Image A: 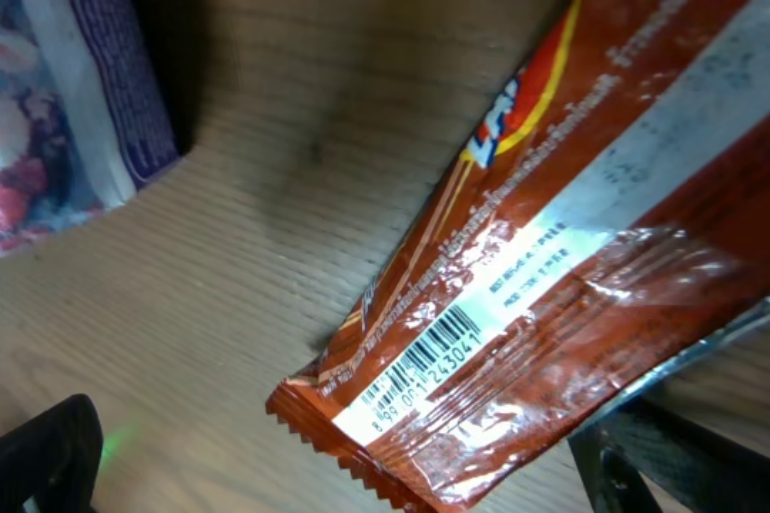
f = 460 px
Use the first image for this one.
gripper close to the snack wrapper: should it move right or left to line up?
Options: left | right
right
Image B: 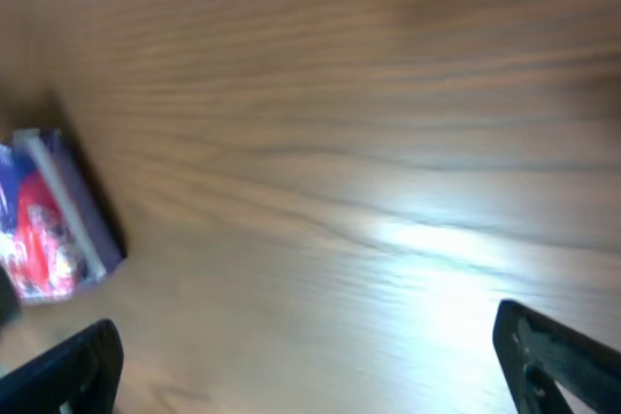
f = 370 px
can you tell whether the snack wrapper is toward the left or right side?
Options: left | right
left
